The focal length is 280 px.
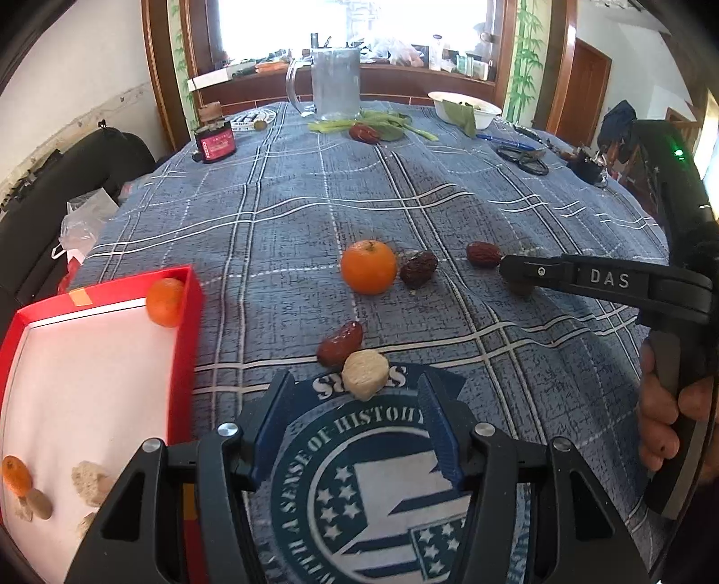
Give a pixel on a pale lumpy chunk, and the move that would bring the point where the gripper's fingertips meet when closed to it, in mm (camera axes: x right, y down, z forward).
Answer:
(365, 374), offset (5, -1, 1)

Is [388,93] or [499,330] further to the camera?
[388,93]

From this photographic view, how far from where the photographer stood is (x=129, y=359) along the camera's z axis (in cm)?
13.7

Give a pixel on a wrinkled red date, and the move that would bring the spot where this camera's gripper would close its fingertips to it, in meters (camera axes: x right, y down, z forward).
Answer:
(340, 343), offset (-0.008, -0.014, 0.013)

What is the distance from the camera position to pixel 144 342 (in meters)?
0.147

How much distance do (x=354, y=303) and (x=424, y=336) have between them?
0.048 meters

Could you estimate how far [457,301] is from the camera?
0.172 metres

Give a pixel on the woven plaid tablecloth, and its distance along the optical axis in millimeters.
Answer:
(291, 216), 231 millimeters

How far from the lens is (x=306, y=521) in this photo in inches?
3.77

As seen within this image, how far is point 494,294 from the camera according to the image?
180 mm

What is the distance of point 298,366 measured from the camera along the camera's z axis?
0.485 ft

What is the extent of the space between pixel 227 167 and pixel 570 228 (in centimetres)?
42.4

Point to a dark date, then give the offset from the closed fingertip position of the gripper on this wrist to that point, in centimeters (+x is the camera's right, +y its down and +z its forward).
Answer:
(419, 268), offset (4.0, -5.7, 4.2)

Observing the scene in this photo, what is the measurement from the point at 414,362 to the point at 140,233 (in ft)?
0.983

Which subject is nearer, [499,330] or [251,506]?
[251,506]

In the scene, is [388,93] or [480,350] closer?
[480,350]

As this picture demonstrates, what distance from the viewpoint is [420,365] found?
147 mm

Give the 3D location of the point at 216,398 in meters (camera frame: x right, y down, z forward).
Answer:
(-0.077, 0.052, 0.132)

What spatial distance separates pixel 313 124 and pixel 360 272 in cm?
36.1

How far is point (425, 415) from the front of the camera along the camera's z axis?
99 mm

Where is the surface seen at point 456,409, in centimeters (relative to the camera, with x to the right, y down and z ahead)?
(3.4, 3.6, 8.6)
